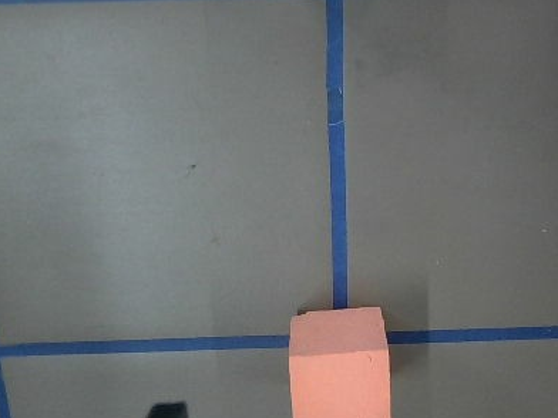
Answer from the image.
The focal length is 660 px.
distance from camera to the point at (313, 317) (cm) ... 44.7
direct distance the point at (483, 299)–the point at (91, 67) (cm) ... 29.7
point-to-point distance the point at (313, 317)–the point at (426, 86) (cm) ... 17.0
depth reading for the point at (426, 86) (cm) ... 40.3
